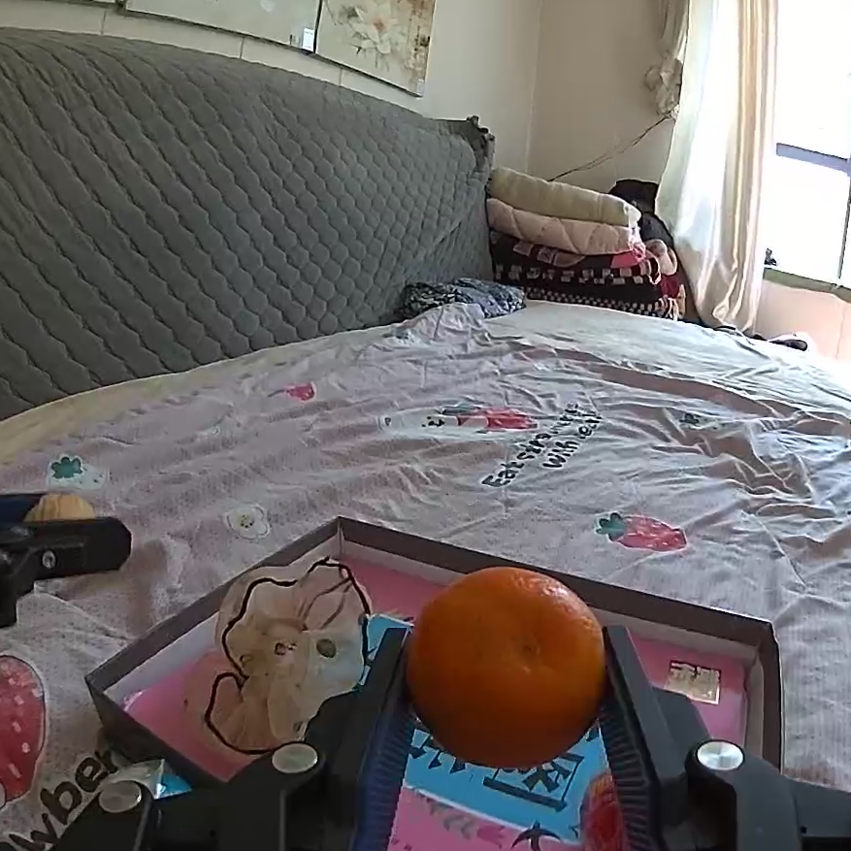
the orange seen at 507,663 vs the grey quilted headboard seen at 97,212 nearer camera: The orange
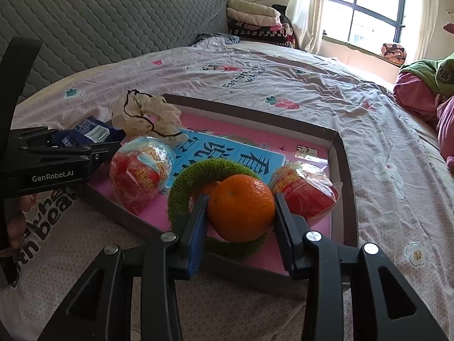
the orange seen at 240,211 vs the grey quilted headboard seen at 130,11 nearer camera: The orange
